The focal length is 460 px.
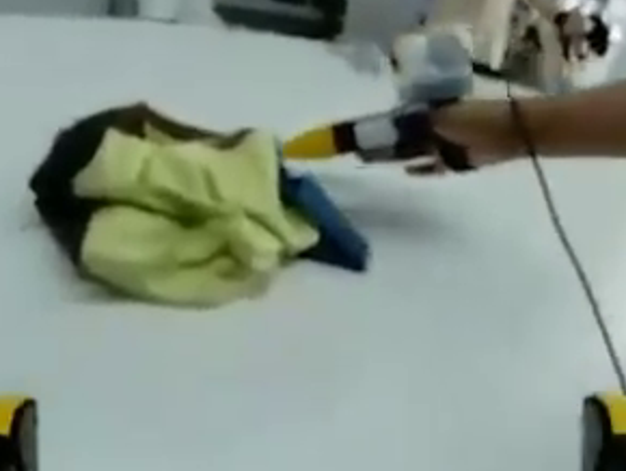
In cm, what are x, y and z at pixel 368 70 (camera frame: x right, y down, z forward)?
(13.0, -38.6, 102.5)

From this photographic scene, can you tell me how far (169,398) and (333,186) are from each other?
306 millimetres

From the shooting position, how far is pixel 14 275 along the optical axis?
0.855ft

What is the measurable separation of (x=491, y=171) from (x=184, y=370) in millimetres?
573

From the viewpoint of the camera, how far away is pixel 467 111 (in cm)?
37.3

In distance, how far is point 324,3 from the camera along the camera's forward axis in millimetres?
2253

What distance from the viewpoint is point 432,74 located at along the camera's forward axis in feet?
1.235

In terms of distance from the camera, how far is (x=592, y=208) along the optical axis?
26.72 inches

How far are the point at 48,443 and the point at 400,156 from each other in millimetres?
354

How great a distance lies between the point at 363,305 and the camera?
34.1cm

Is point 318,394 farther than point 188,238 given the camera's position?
No

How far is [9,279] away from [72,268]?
0.152 feet

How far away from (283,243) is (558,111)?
25.0cm

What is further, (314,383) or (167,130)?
(167,130)

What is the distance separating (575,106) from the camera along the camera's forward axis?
324 mm

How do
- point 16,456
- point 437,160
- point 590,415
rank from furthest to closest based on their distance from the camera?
point 437,160
point 590,415
point 16,456

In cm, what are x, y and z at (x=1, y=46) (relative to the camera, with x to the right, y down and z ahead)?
(-54.3, -31.6, 61.1)

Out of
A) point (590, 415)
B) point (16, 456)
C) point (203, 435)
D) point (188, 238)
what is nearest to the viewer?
point (16, 456)

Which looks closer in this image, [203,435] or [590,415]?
[590,415]

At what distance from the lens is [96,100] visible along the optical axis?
51.4 cm

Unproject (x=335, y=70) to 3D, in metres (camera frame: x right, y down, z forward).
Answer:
(0.049, -0.355, 0.946)

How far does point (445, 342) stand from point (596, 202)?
0.585 meters

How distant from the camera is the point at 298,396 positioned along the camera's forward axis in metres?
0.258
